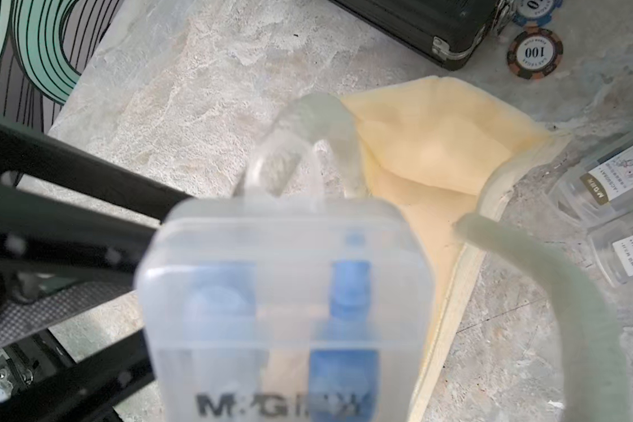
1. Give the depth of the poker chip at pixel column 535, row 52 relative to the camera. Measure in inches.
roughly 12.5 in
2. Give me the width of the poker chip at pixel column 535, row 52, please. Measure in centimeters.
roughly 4.0 cm
